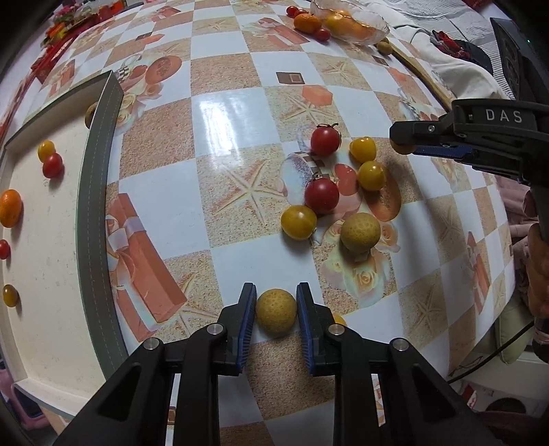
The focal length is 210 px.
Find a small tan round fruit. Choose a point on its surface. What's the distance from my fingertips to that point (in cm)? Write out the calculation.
Where the fingertips would meet: at (276, 289), depth ≈ 13.1 cm
Small tan round fruit: at (361, 230), depth ≈ 12.3 cm
Ahead = object depth - fingertip depth = 12.3 - 13.1 = -0.8 cm
Right of the fingertips ≈ 5.2 cm
Down from the fingertips ≈ -3.7 cm
Total distance = sqrt(ahead^2 + right^2 + down^2) = sqrt((-0.8)^2 + 5.2^2 + (-3.7)^2) = 6.4 cm
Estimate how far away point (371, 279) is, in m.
0.142
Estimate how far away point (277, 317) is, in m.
0.105
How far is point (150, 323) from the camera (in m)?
0.113
